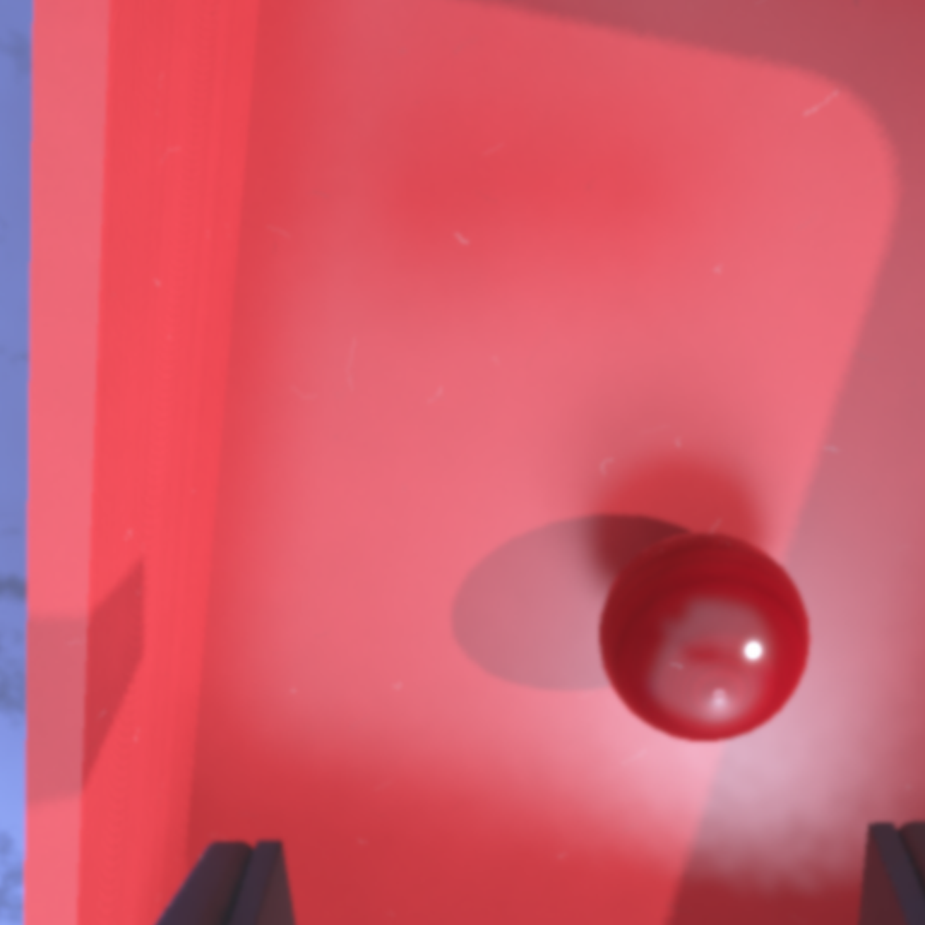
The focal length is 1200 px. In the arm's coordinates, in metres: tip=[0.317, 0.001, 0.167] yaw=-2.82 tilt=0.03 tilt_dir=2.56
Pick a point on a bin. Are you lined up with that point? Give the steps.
Bin: pixel (599, 356)
Spot straight below the gripper: (543, 410)
Gap right in the image ≈ 0.011 m
Gap up in the image ≈ 0.010 m
Image right, in the arm's axes = (cos(yaw), sin(yaw)) = (cos(-2.82), sin(-2.82)) = (-0.949, -0.316)
Image up, in the arm's axes = (-sin(yaw), cos(yaw)) = (0.316, -0.949)
Move = gap right · image right + gap up · image up = 0.011 · (-0.949, -0.316) + 0.010 · (0.316, -0.949) = (-0.007, -0.013) m
Goal = tip + move = (0.317, 0.001) + (-0.007, -0.013) = (0.310, -0.012) m
Length of the move = √((-0.007)² + (-0.013)²) = 0.015 m
Lined up (within 0.02 m)? 0.015 < 0.02, so yes
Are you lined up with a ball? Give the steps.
Ball: pixel (705, 637)
Spot straight below the gripper: (543, 410)
Gap right in the image ≈ 0.026 m
Gap up in the image ≈ -0.030 m
Image right, in the arm's axes = (cos(yaw), sin(yaw)) = (cos(-2.82), sin(-2.82)) = (-0.949, -0.316)
Image up, in the arm's axes = (-sin(yaw), cos(yaw)) = (0.316, -0.949)
Move = gap right · image right + gap up · image up = 0.026 · (-0.949, -0.316) + (-0.030) · (0.316, -0.949) = (-0.034, 0.020) m
Goal = tip + move = (0.317, 0.001) + (-0.034, 0.020) = (0.283, 0.021) m
Length of the move = √((-0.034)² + 0.020²) = 0.039 m
Lined up (within 0.02 m)? 0.039 ≥ 0.02, so no
